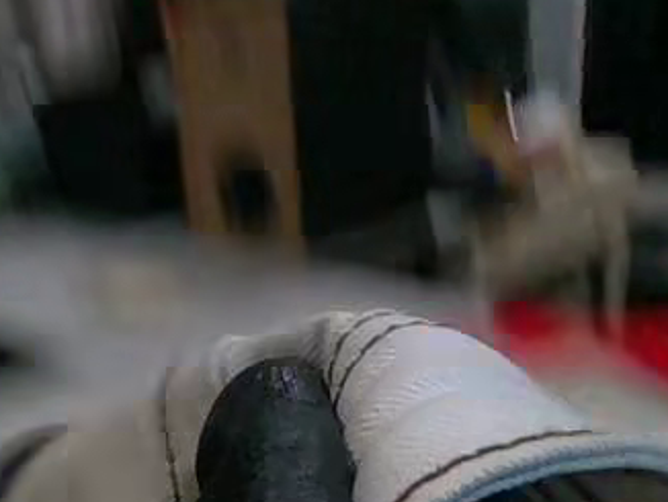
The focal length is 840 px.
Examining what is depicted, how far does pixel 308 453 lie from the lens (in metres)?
0.069

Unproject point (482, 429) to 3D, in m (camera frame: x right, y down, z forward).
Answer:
(0.012, 0.014, 0.066)

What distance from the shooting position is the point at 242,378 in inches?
3.64

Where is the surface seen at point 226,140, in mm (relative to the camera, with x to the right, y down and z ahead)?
(-129, -128, 993)

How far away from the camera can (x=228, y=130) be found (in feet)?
3.239

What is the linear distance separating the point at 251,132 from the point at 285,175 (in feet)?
0.225

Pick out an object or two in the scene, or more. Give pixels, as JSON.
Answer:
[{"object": "white jeans", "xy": [470, 406]}]

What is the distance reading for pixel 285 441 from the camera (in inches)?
2.77

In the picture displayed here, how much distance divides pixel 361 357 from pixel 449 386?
0.055 ft

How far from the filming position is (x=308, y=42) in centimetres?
91.3

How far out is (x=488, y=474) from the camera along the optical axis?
0.061 meters

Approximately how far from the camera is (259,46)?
3.054 feet

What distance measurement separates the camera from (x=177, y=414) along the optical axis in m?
0.112
